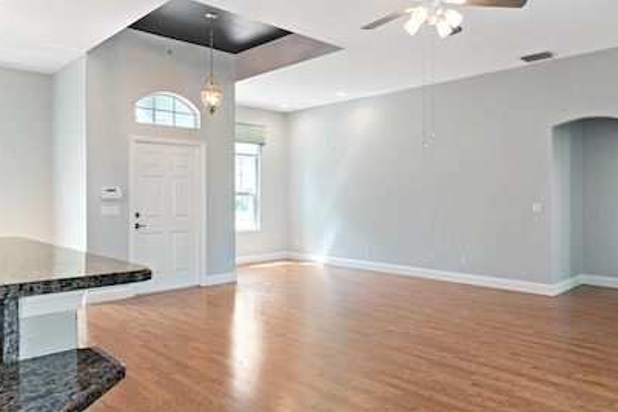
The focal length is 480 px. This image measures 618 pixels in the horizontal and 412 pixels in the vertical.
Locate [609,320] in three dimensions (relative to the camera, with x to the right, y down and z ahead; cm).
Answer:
(312, 119, 466)

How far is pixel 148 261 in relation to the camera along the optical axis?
664 cm

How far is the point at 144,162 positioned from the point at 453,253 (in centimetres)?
448

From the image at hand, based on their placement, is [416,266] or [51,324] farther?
[416,266]

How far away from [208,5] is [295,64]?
5.70 ft

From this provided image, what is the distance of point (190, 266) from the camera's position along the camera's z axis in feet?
22.9

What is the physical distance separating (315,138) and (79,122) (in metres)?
4.31

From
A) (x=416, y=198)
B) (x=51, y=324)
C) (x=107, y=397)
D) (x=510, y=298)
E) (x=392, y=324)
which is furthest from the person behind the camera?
(x=416, y=198)

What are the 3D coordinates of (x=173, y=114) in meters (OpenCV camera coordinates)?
(-1.80, -1.24, 6.88)

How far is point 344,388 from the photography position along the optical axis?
330 centimetres

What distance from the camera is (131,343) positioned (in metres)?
4.51

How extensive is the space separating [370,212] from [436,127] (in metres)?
1.98

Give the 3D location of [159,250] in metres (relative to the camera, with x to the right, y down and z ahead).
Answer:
(-1.92, 0.59, 6.69)

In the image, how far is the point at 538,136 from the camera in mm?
5981

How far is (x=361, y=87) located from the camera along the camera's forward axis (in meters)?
7.67

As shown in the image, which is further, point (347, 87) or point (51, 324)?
point (347, 87)

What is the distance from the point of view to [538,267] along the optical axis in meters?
6.02

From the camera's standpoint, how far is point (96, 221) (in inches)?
242

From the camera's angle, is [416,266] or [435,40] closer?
[435,40]

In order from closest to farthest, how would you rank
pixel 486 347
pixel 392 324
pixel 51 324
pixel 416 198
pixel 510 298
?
pixel 51 324, pixel 486 347, pixel 392 324, pixel 510 298, pixel 416 198

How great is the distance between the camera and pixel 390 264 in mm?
8059

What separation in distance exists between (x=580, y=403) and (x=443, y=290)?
143 inches

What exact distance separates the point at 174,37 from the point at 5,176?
9.50 feet
